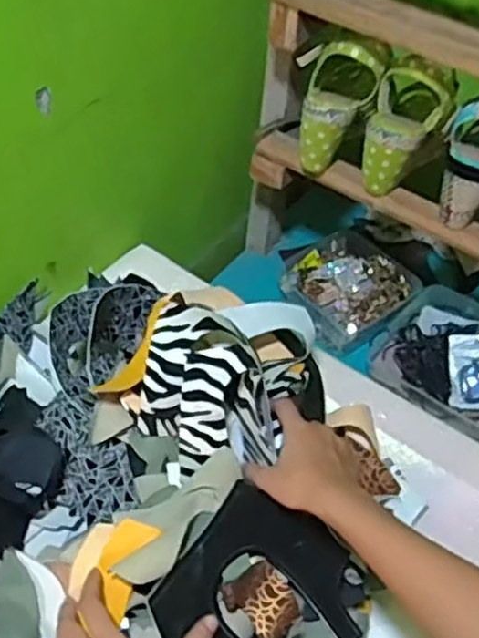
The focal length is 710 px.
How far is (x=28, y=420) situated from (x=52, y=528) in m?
0.11

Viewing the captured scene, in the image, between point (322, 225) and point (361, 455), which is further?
point (322, 225)

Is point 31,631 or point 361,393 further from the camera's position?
point 361,393

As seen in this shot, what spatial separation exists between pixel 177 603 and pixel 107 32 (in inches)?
22.17

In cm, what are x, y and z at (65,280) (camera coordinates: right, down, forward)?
(-21.6, -4.6, 87.6)

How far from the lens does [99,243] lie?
3.053 feet

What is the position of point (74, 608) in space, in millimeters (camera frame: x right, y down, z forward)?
(-130, 229, 528)

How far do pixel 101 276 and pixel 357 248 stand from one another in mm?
435

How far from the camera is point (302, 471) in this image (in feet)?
1.88

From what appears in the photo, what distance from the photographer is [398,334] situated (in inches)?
41.30

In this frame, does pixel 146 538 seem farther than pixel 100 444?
No

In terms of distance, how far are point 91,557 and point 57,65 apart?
0.47 meters

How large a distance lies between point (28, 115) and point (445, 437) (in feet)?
1.84

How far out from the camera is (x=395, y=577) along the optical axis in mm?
478

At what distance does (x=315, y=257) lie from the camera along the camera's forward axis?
1112mm

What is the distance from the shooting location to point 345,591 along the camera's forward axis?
2.056 feet

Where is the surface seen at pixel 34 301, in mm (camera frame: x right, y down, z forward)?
(-244, -20, 834)

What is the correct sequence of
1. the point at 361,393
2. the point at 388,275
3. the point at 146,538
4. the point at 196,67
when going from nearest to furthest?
1. the point at 146,538
2. the point at 361,393
3. the point at 196,67
4. the point at 388,275

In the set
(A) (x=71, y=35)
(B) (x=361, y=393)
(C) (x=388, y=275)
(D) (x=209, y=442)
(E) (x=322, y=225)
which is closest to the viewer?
(D) (x=209, y=442)

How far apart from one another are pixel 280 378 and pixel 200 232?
1.522 feet

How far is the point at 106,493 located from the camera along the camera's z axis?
25.40 inches

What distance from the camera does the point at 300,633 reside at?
592 mm

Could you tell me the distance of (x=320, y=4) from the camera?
82.3 cm
